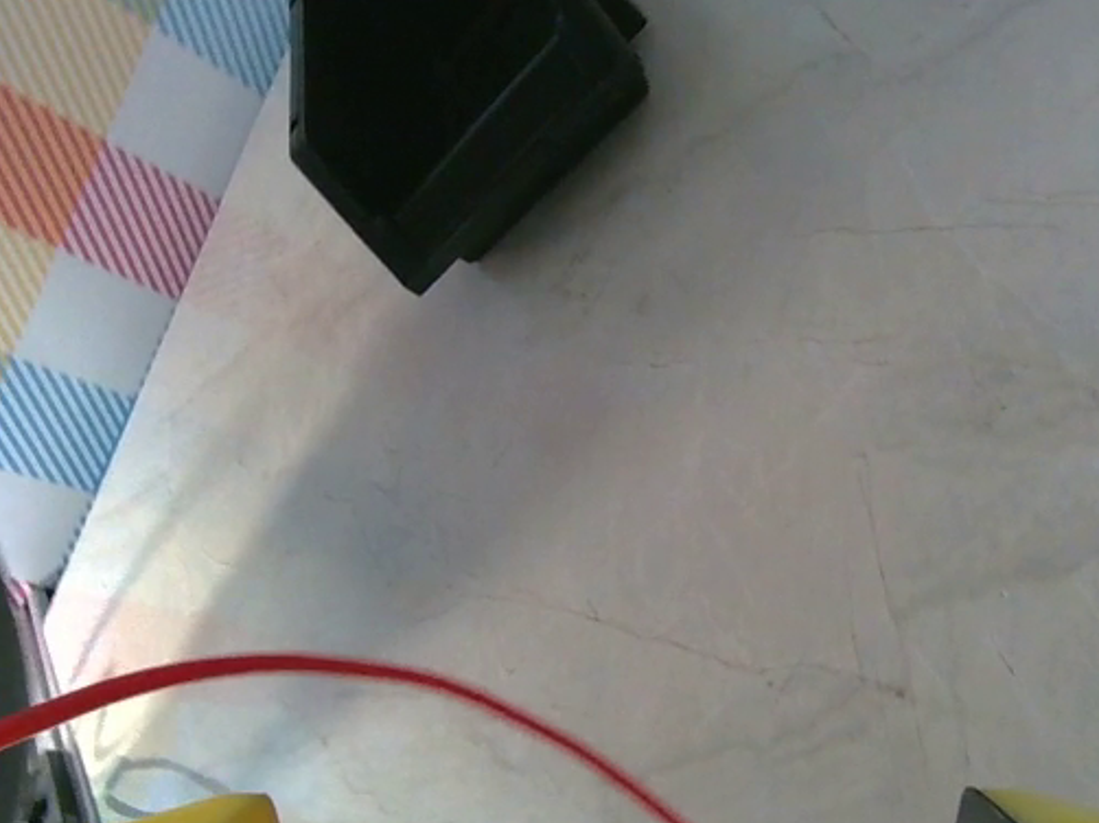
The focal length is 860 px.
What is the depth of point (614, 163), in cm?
31.3
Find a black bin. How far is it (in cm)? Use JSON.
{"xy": [447, 103], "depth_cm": 41.1}
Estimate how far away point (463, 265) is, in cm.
36.7
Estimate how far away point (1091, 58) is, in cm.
19.8
